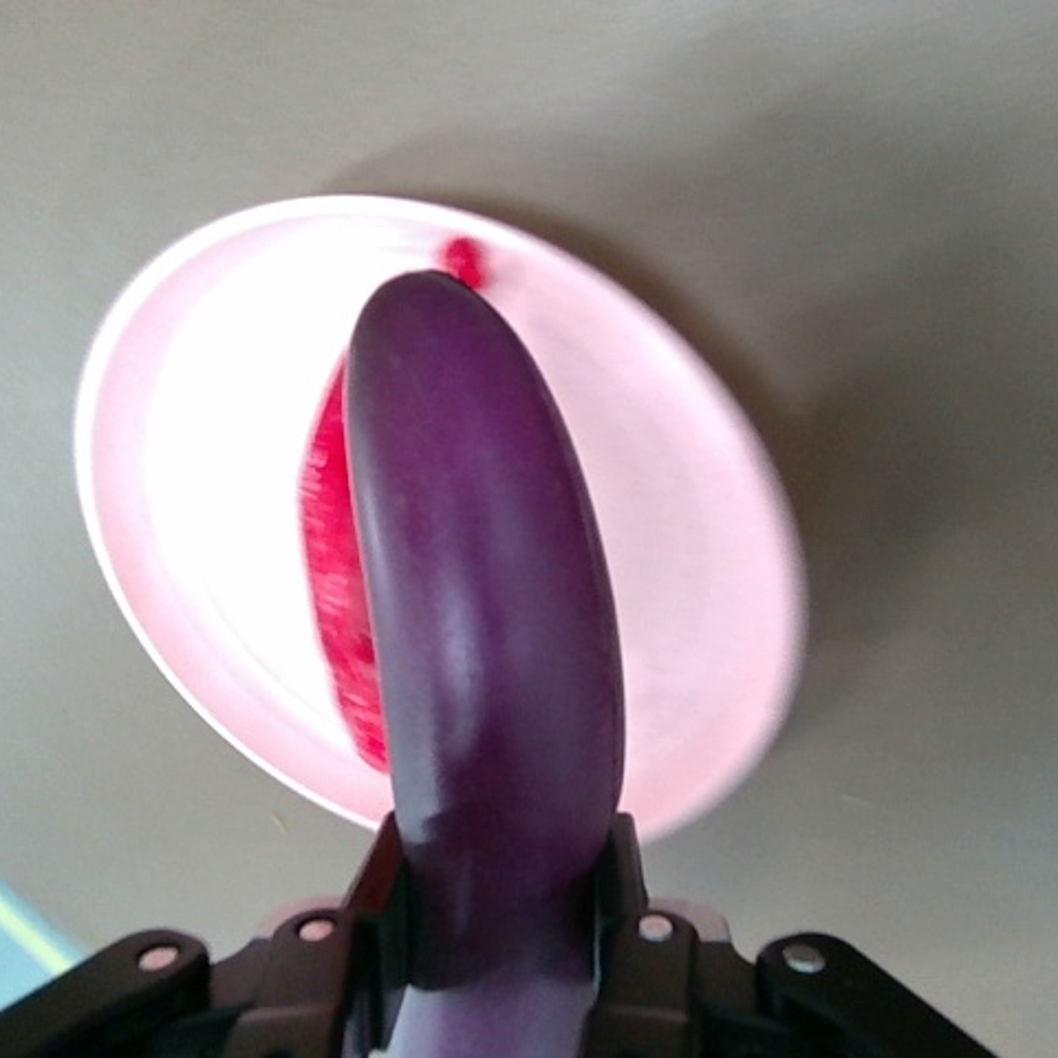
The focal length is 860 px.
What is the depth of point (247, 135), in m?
0.20
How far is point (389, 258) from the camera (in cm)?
19.6
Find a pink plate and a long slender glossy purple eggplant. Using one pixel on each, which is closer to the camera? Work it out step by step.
Pink plate: at (212, 358), depth ≈ 21.9 cm
Long slender glossy purple eggplant: at (477, 530), depth ≈ 12.0 cm
Depths: 12.0 < 21.9
Closer to the camera: long slender glossy purple eggplant
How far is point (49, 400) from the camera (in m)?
0.26
